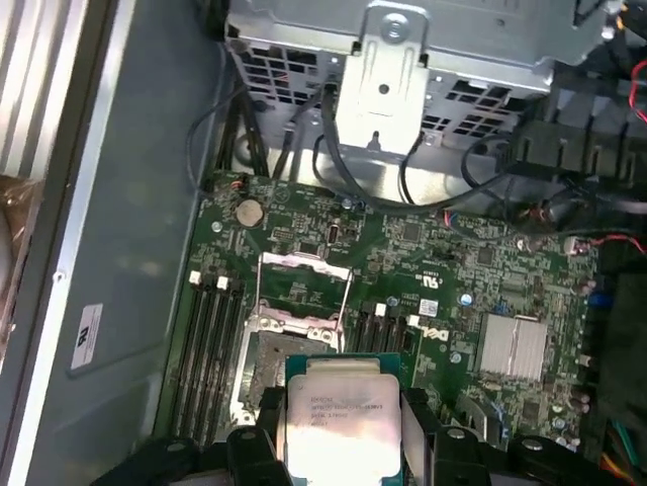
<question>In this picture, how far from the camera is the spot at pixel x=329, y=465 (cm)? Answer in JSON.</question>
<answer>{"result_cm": 15}</answer>
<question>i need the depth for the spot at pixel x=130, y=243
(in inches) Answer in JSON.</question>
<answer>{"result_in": 9}</answer>
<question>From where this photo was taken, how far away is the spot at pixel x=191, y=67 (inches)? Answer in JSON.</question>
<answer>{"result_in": 10}</answer>
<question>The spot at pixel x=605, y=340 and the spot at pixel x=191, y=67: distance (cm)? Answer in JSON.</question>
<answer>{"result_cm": 33}</answer>
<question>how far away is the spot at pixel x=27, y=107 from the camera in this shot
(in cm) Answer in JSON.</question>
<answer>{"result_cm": 34}</answer>
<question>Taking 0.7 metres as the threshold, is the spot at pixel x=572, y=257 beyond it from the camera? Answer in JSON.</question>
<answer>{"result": false}</answer>
